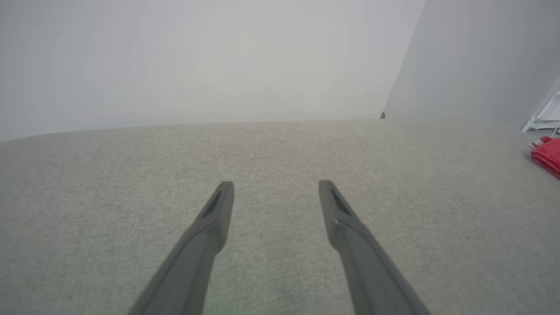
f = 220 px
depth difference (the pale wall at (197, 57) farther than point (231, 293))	34.9 cm
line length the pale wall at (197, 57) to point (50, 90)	33.2 cm
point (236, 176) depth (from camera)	22.6 cm
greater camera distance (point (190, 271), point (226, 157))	point (226, 157)
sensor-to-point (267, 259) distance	15.6 cm
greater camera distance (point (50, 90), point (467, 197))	point (50, 90)
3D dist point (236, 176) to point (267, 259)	9.5 cm
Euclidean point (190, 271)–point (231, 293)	9.6 cm
